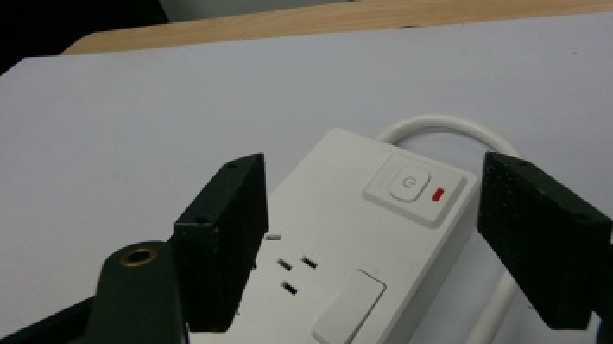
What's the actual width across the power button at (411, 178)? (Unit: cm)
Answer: 1.2 centimetres
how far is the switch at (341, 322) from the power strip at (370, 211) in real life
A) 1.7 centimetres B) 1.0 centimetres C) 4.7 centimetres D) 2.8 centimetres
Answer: C) 4.7 centimetres
